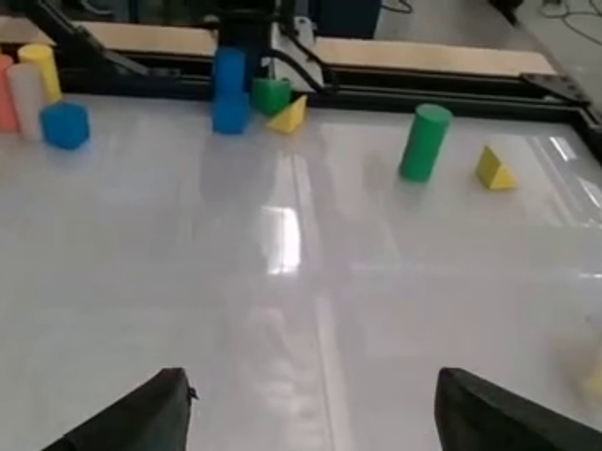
Question: If this photo were printed as a transparency, would the green cylinder seen at (431, 124) appear on the left or right when viewed face-up? Format: JSON
Answer: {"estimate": "right"}

Question: A puck slides from the green cylinder seen at (431, 124) horizontally toward the right border of the image. Will it go over the image's central vertical line? Format: JSON
Answer: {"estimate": "no"}

